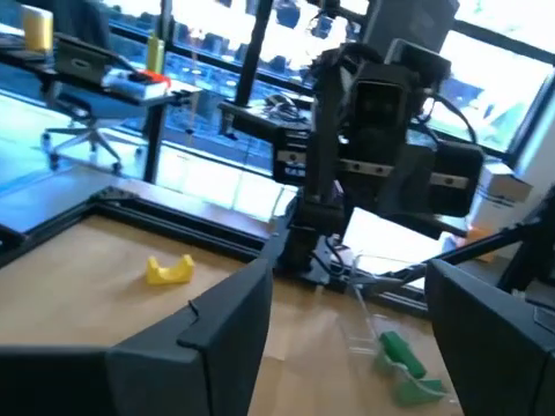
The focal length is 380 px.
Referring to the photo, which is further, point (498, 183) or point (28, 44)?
point (498, 183)

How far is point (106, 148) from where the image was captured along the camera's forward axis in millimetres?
2921

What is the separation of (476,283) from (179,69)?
3567 mm

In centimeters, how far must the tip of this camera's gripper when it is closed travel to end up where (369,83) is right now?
26.0

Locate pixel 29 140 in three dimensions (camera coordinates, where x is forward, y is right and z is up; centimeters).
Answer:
(301.0, -186.1, 51.0)

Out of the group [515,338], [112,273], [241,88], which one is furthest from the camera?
[241,88]

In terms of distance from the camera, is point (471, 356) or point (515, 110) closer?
point (471, 356)

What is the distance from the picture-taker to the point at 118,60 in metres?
1.888

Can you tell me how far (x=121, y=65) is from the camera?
193.3 centimetres

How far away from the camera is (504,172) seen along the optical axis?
2753 millimetres

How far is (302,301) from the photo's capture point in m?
0.604

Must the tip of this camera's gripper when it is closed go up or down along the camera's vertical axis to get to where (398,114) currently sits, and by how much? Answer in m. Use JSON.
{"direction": "up", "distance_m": 0.105}

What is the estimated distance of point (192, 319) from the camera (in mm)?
70

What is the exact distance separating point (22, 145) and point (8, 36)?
1039 millimetres

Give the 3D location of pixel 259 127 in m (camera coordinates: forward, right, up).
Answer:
(1.084, -0.048, 0.230)

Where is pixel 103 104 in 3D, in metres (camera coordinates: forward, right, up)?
(2.744, -1.207, 0.724)

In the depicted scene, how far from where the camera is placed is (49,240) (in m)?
0.588

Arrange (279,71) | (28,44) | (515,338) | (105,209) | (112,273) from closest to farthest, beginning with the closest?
1. (515,338)
2. (112,273)
3. (105,209)
4. (28,44)
5. (279,71)

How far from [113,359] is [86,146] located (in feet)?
11.206

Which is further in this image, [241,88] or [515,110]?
[515,110]

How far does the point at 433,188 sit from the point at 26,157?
3090mm

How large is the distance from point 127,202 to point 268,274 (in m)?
0.674

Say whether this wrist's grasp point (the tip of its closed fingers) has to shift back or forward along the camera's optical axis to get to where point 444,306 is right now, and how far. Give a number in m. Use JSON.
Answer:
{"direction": "back", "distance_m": 0.020}

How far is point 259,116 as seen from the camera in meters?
1.101

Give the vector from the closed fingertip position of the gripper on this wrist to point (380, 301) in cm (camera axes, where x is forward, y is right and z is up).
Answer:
(53.0, 16.0, -14.3)

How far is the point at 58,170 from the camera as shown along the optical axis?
270.1 cm

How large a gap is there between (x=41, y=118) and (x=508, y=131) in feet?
13.146
